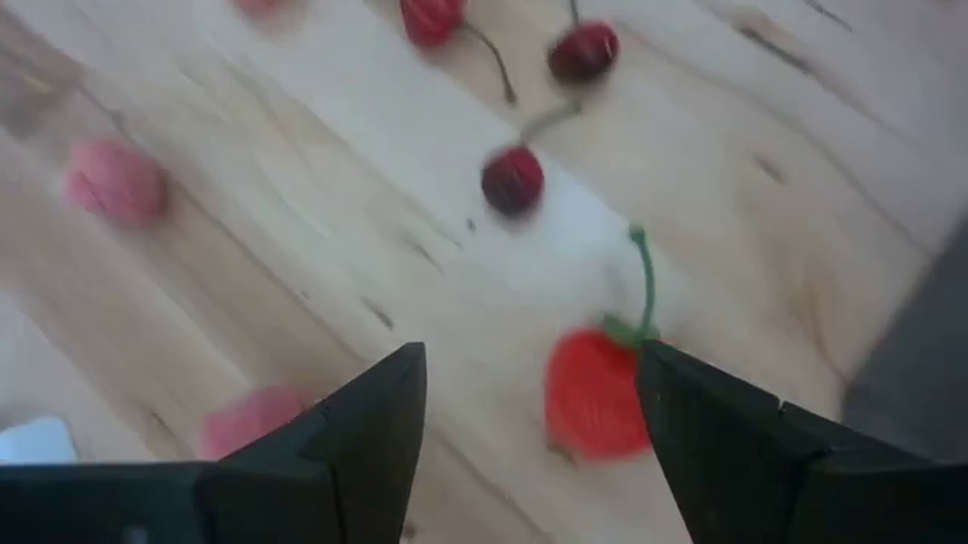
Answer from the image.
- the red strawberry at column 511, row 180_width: 2 centimeters
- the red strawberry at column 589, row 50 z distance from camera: 16 centimeters
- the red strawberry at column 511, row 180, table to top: 2 centimeters
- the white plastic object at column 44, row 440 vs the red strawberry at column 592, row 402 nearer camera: the red strawberry
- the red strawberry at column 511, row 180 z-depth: 16 centimeters
